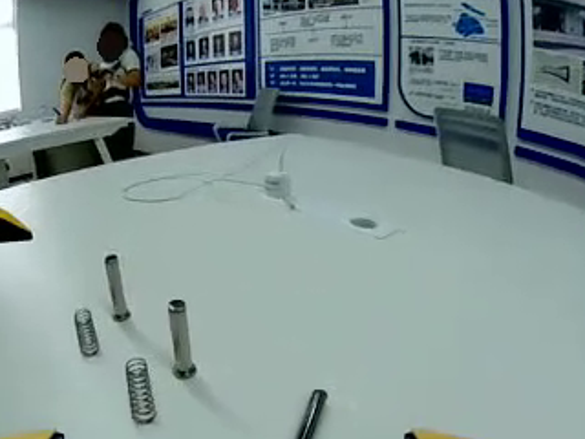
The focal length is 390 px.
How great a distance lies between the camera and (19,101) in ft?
11.474

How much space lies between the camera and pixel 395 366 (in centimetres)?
26.6

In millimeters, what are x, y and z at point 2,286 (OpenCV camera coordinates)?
(-314, 67, 330)

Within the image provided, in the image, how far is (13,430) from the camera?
168mm

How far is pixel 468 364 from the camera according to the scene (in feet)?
0.874

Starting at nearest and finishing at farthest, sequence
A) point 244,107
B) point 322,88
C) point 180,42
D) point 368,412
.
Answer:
point 368,412 < point 322,88 < point 244,107 < point 180,42

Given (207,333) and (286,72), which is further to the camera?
(286,72)

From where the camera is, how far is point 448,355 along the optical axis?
0.278 metres

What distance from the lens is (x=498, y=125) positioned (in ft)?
4.895

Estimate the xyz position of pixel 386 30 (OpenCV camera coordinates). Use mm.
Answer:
(620, -1186, 2169)

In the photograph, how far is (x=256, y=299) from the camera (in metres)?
0.347

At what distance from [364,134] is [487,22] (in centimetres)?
111.7

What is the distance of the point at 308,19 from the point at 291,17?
0.514 ft

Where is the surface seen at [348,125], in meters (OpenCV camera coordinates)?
(0.391, -0.646, 2.580)

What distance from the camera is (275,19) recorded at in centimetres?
272.3

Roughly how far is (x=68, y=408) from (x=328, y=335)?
204 millimetres

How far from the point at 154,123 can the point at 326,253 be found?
4.414 metres

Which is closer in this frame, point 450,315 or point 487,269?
point 450,315

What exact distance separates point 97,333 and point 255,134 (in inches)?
101.63

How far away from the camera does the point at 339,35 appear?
241.3 cm

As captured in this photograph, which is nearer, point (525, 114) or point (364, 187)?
point (364, 187)

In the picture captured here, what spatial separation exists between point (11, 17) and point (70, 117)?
230.6 centimetres

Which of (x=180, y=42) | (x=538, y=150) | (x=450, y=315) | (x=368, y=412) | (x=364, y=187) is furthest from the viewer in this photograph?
(x=180, y=42)
